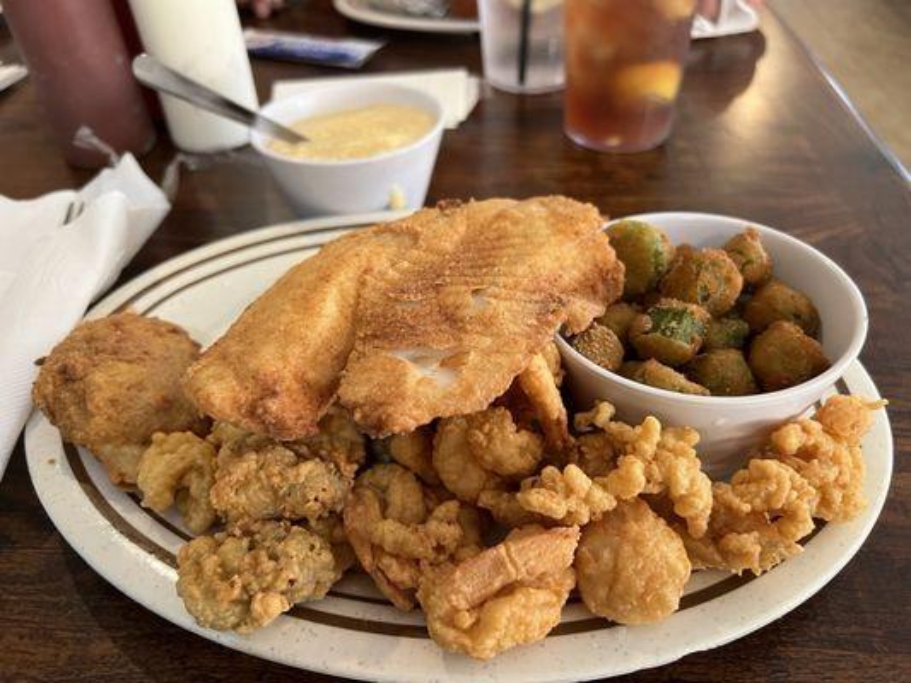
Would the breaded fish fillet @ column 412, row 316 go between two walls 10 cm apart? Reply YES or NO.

YES

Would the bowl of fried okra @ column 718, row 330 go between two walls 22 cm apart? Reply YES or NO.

YES

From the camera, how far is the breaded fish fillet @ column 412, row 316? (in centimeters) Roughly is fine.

45 cm

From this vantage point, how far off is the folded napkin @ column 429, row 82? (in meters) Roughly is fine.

0.80 m

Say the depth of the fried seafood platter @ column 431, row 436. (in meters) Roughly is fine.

0.46 m

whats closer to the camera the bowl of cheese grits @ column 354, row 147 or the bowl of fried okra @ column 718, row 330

the bowl of fried okra

